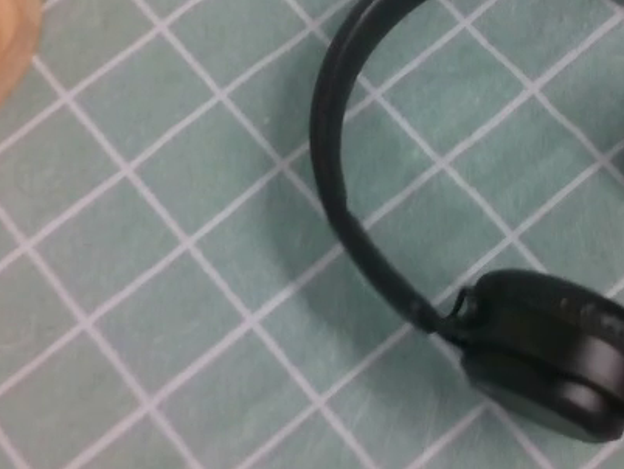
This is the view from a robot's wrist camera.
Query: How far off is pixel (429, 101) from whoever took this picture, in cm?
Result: 36.0
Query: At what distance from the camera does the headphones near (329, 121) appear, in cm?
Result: 33.9
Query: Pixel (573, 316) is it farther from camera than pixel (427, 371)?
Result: No.
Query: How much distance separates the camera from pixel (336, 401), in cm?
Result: 33.4
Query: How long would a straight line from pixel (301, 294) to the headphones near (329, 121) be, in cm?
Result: 6.4
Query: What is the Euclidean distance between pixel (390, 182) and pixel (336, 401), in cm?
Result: 8.3
